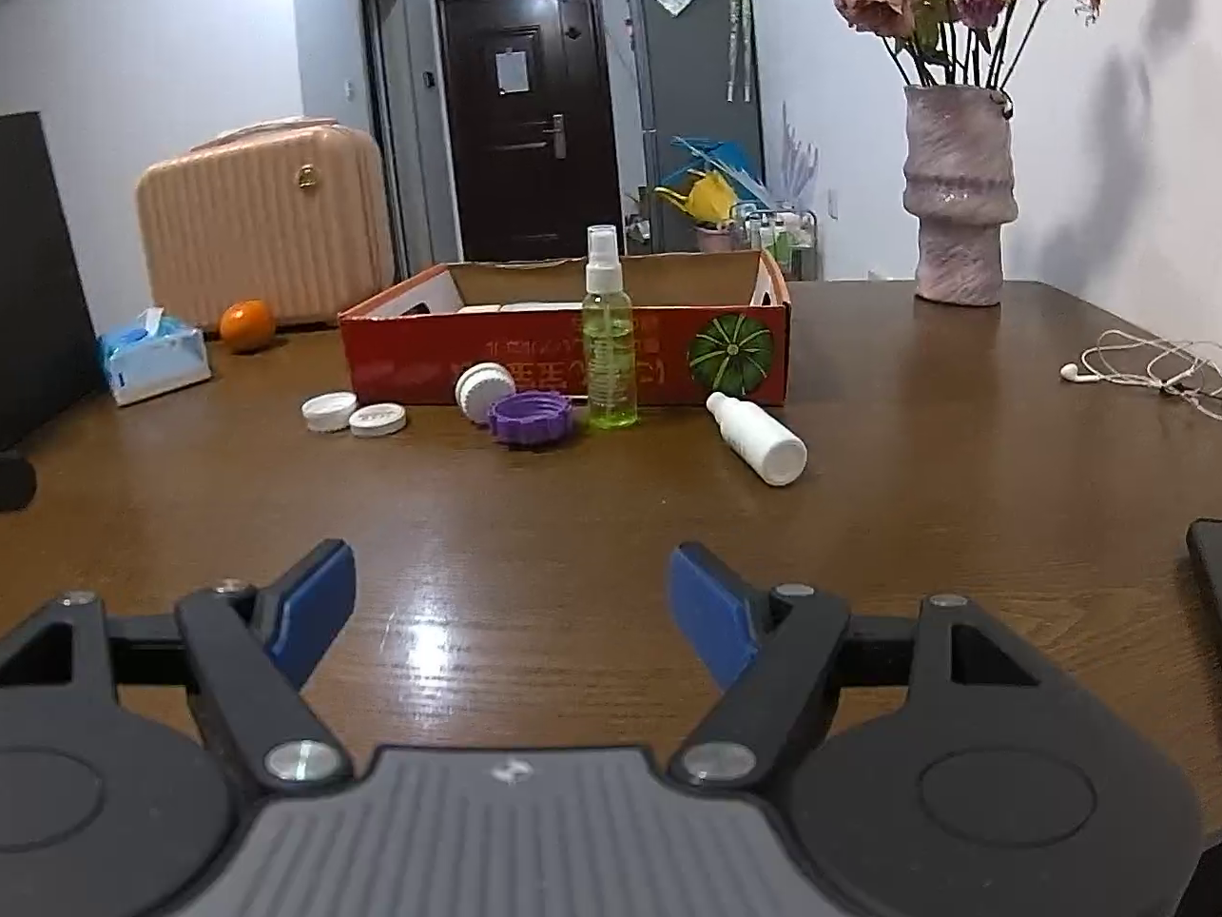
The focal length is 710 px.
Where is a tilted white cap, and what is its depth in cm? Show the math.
Position in the image: (482, 388)
Edges: (461, 412), (503, 367)
Size in pixels = √((503 − 461)² + (412 − 367)²) = 62 px
True size ≈ 4.1 cm
Distance = focal length × true size / size in pixels = 710 × 4.1 / 62 = 47.0 cm
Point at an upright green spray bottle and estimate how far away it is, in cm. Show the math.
Position in the image: (609, 348)
Edges: (600, 226), (615, 428)
Size in pixels = √((615 − 600)² + (428 − 226)²) = 203 px
True size ≈ 13.0 cm
Distance = focal length × true size / size in pixels = 710 × 13.0 / 203 = 45.5 cm
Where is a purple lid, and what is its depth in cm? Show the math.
Position in the image: (533, 417)
Edges: (487, 420), (577, 420)
Size in pixels = 577 − 487 = 90 px
True size ≈ 5.7 cm
Distance = focal length × true size / size in pixels = 710 × 5.7 / 90 = 45.0 cm
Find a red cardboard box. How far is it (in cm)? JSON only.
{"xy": [561, 348], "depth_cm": 49.1}
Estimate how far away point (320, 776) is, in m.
0.058
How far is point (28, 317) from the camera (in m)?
0.599
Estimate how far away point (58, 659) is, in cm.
7.8
